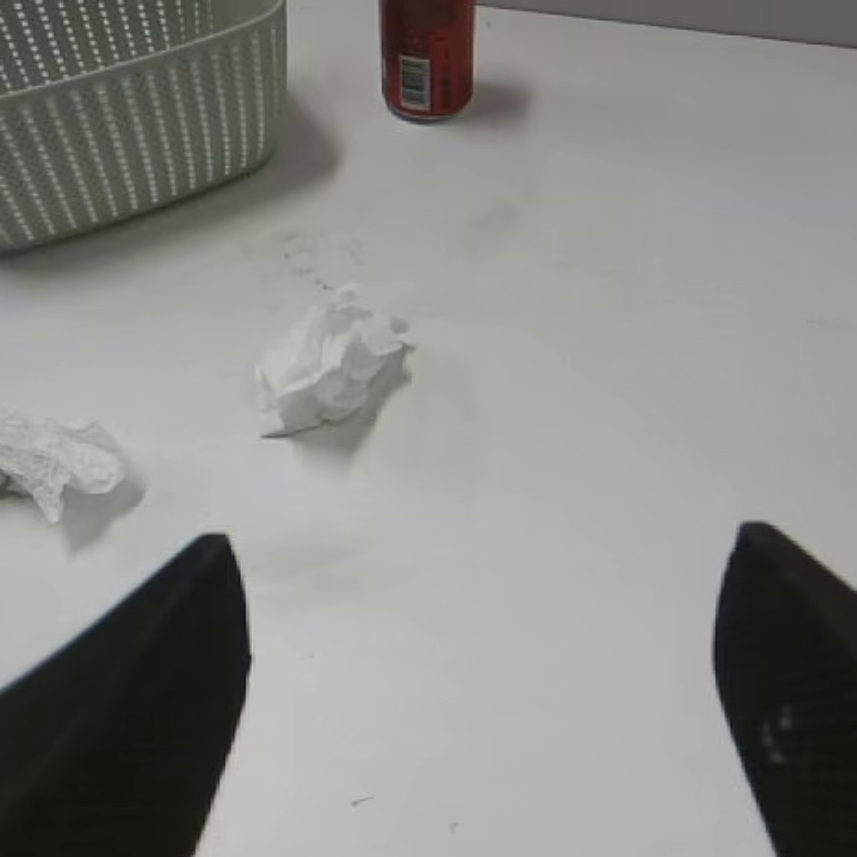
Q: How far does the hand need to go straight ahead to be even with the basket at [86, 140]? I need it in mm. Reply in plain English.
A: The approach depth from the fingertips to the basket at [86, 140] is about 340 millimetres.
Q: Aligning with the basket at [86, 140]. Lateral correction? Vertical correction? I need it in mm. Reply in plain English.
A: The gripper is lined up with the basket at [86, 140] once it moves 177 millimetres to the left and 13 millimetres up.
